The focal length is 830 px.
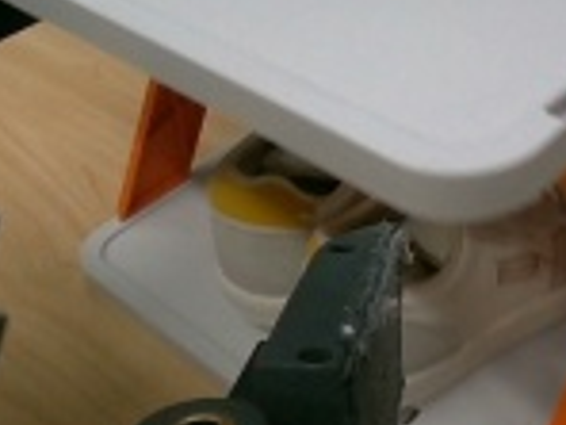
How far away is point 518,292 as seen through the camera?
0.971 ft

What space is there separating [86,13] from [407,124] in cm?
9.8

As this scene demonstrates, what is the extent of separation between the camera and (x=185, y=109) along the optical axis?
0.412 meters

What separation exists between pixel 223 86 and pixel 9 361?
228mm

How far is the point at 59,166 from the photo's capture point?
47.5cm

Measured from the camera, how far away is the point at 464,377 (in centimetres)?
30.7

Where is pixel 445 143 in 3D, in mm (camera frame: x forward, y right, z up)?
(164, 32, 14)

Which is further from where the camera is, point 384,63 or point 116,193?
point 116,193

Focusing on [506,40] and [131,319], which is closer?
[506,40]

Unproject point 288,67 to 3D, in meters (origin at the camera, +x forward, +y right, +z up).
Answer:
(0.196, 0.002, 0.033)

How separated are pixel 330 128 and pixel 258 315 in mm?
182

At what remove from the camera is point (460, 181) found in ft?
0.518

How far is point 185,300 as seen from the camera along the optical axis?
1.229 ft

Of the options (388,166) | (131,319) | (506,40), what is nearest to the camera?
(388,166)

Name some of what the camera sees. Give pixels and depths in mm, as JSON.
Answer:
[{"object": "shoes", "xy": [453, 269], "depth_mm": 280}]

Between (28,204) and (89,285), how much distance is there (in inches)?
2.90

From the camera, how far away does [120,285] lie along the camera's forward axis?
1.270 feet

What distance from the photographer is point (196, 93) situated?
20.7 cm
